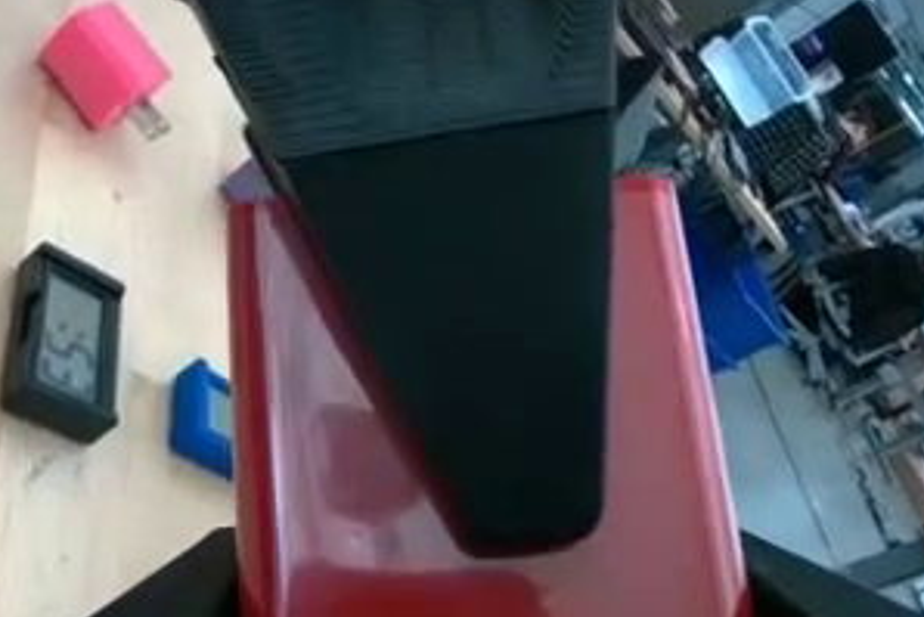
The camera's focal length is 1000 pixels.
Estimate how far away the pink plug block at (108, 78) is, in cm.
41.3
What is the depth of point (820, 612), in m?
0.081
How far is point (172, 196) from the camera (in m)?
0.433
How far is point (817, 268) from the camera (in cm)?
575.1
